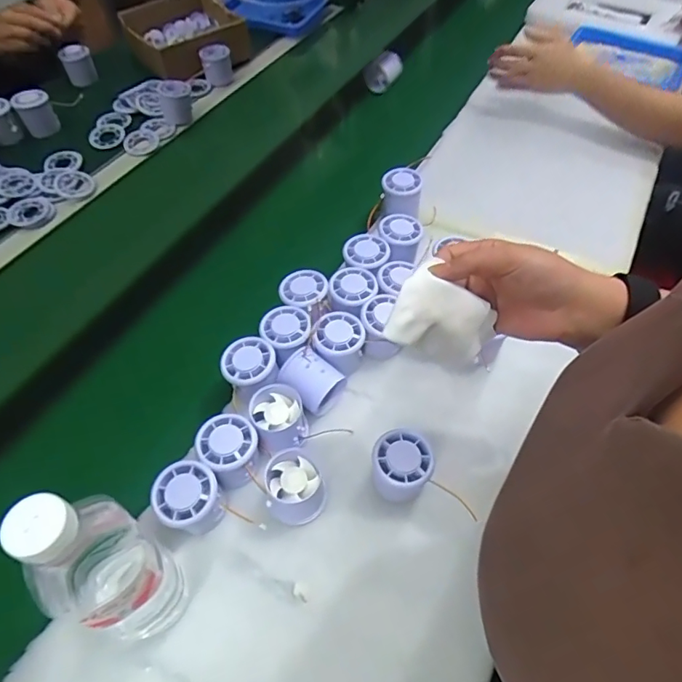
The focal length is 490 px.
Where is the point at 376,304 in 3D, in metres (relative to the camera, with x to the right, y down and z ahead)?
(0.040, -0.041, 0.550)

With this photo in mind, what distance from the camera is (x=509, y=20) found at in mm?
1373

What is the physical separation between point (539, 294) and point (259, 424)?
29.1cm

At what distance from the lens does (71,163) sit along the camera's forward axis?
30.81 inches

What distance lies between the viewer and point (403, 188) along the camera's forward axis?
66.9cm

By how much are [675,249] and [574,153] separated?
347 millimetres

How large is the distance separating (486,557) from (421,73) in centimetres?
114.5

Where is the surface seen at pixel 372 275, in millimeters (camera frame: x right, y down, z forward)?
(37, -77, 575)

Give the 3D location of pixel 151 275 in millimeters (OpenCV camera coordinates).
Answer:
(-270, -94, 702)

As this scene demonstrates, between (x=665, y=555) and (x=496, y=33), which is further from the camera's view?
(x=496, y=33)

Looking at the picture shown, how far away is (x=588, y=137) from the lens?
843 millimetres

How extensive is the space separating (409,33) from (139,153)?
2.250 feet

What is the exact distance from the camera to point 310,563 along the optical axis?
0.452m

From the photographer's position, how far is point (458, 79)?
1.215m

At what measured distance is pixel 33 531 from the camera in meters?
0.248

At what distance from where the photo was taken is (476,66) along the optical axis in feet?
4.174

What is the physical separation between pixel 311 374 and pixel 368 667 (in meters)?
0.261

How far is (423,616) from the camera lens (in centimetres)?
43.3

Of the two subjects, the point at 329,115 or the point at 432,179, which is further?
the point at 329,115

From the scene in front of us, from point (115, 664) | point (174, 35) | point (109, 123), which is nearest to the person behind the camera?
point (115, 664)

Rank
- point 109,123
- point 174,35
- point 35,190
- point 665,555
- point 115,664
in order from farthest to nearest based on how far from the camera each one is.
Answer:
point 174,35 > point 109,123 > point 35,190 > point 115,664 > point 665,555

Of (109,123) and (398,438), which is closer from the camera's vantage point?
(398,438)

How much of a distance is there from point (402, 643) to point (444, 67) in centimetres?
119.7
